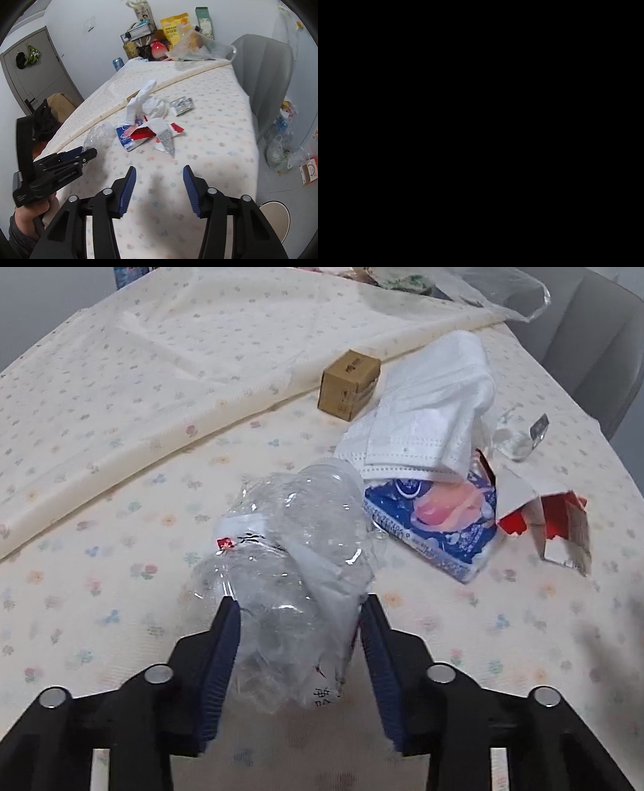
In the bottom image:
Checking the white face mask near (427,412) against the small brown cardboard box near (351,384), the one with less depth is the white face mask.
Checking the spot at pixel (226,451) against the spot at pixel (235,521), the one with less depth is the spot at pixel (235,521).
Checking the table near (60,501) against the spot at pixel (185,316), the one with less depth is the table near (60,501).
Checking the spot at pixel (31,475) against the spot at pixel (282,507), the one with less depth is the spot at pixel (282,507).
